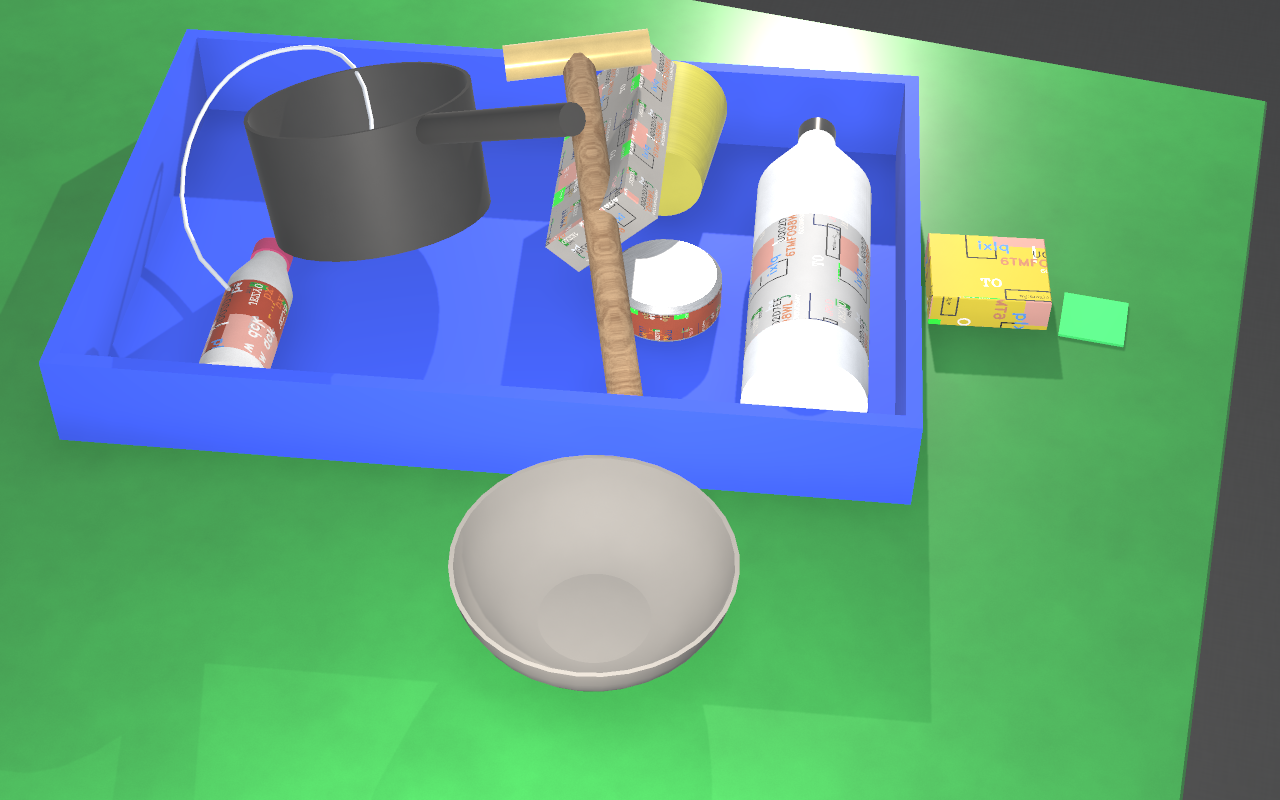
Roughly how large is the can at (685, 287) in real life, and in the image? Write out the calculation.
Physical span: about 7.0 cm
Edges: (629, 295), (721, 282)
Span in the image = sqrt((721 - 629)^2 + (295 - 282)^2) = 93 px
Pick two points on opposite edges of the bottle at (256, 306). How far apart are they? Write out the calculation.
Physical span: about 4.7 cm
Edges: (223, 295), (286, 316)
Span in the image = sqrt((286 - 223)^2 + (316 - 295)^2) = 66 px
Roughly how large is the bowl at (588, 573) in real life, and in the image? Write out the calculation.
Physical span: about 18.3 cm
Edges: (449, 573), (739, 573)
Span in the image = 739 - 449 = 290 px
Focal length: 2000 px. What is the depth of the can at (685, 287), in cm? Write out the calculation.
Depth = focal length * physical span / span in the image = 2000 * 7.0 / 93 = 150.5 cm
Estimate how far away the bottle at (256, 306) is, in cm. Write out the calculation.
Depth = focal length * physical span / span in the image = 2000 * 4.7 / 66 = 142.4 cm
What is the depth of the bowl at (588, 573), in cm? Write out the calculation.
Depth = focal length * physical span / span in the image = 2000 * 18.3 / 290 = 126.2 cm
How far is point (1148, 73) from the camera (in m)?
3.201
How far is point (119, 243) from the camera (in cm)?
147.8
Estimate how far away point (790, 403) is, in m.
1.381
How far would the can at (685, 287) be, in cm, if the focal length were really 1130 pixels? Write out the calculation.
Depth = focal length * physical span / span in the image = 1130 * 7.0 / 93 = 85.1 cm
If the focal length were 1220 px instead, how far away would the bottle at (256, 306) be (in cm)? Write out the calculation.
Depth = focal length * physical span / span in the image = 1220 * 4.7 / 66 = 86.9 cm
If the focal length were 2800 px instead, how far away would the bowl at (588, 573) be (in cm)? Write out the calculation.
Depth = focal length * physical span / span in the image = 2800 * 18.3 / 290 = 176.7 cm
